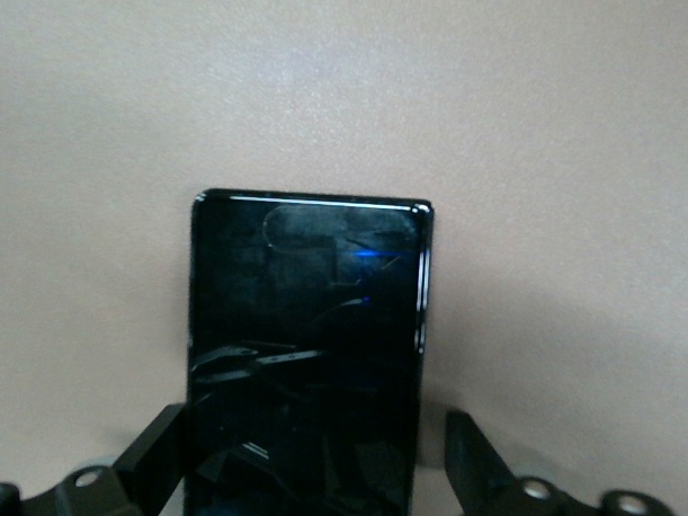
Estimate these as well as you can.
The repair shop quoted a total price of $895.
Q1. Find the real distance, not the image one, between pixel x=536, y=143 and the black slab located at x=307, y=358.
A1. The real-world distance between pixel x=536, y=143 and the black slab located at x=307, y=358 is approximately 9.5 cm.

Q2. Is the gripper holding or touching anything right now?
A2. It may be touching a glossy black slab between its jaws

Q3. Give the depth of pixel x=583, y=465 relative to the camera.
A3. Pixel x=583, y=465 appears at a camera distance of 13.8 cm.

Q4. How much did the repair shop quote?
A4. $895

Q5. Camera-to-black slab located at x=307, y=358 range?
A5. Seen from the camera, the black slab located at x=307, y=358 lies at a depth of 13.2 cm.

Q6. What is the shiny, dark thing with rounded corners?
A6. It looks like a smartphone or a similar flat, glossy black device.

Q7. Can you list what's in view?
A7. A glossy black phone-like slab, black gripper jaws, a plain beige surface

